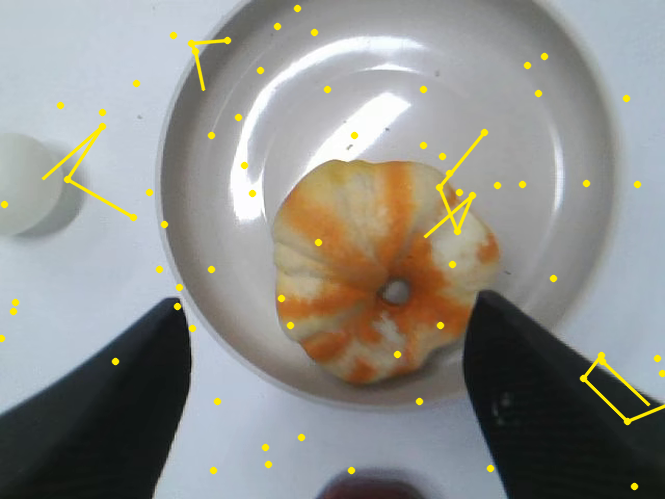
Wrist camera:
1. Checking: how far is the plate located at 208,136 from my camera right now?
11 inches
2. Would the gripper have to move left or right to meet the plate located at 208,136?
left
